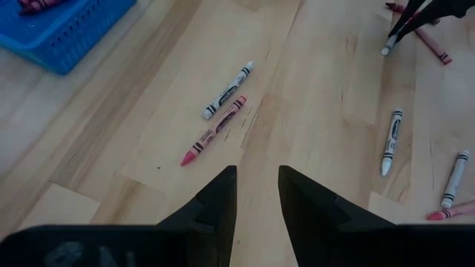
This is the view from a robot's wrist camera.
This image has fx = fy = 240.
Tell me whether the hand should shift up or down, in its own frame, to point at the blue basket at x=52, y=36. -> Up
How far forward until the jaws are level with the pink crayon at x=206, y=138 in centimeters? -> 11.5 cm
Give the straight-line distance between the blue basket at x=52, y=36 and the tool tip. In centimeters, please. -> 18.6 cm
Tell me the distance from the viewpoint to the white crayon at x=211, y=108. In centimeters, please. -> 23.7 cm
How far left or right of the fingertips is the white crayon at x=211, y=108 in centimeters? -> Left by 3.7 cm
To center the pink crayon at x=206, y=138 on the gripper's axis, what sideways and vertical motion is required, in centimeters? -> Left by 4.1 cm, down by 2.4 cm
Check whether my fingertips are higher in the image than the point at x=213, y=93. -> No
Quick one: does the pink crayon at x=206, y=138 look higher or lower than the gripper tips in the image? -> Higher
